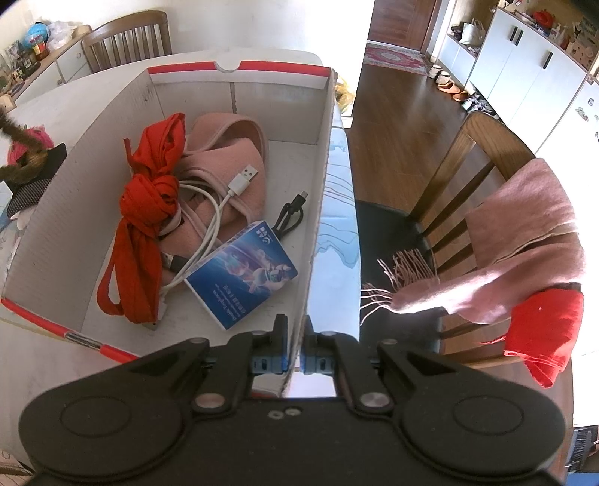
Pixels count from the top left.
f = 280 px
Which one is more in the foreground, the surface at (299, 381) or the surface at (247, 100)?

The surface at (299, 381).

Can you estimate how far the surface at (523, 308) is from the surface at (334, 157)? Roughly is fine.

33 centimeters.

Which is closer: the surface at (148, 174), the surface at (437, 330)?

The surface at (148, 174).

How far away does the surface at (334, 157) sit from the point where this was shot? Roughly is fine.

32 centimeters.

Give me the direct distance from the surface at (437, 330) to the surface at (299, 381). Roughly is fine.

49 centimeters.

